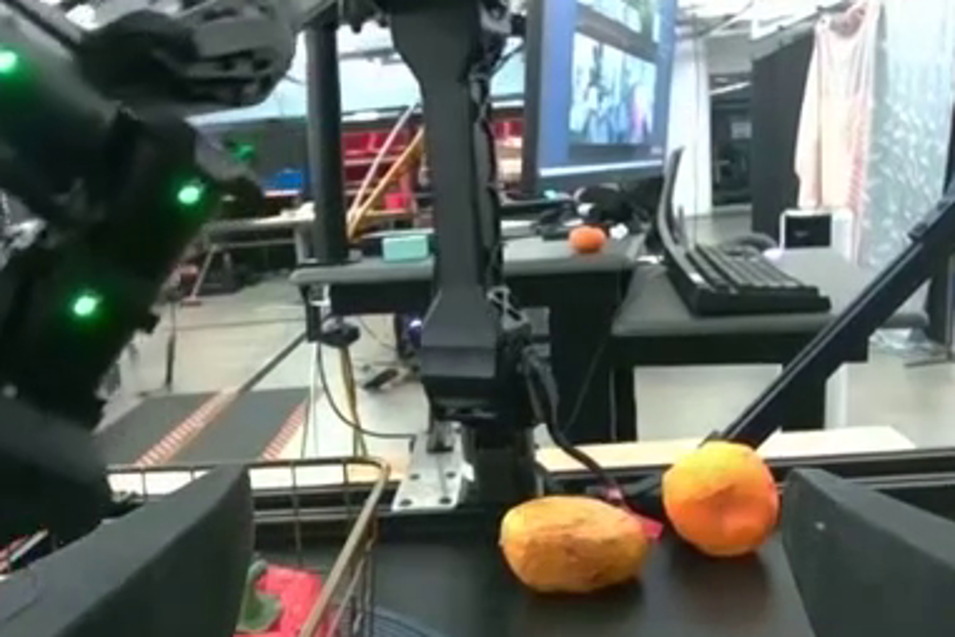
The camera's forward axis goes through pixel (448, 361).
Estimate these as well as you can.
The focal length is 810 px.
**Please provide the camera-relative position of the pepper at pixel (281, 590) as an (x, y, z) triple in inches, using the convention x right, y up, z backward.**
(-3.2, -4.4, -15.7)

